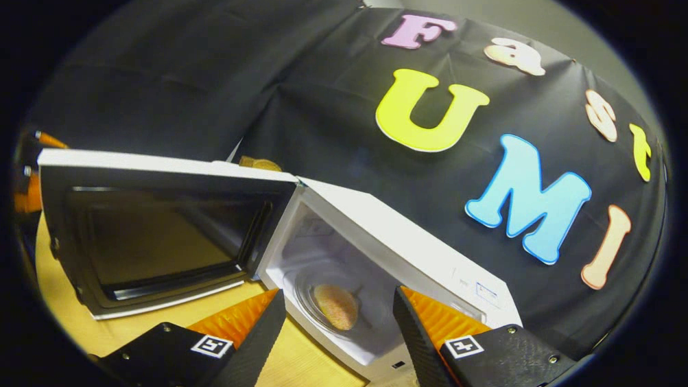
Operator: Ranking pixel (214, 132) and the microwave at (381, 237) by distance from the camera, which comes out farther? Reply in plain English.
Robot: The more distant is pixel (214, 132).
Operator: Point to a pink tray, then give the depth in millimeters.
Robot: I can't spot any pink tray.
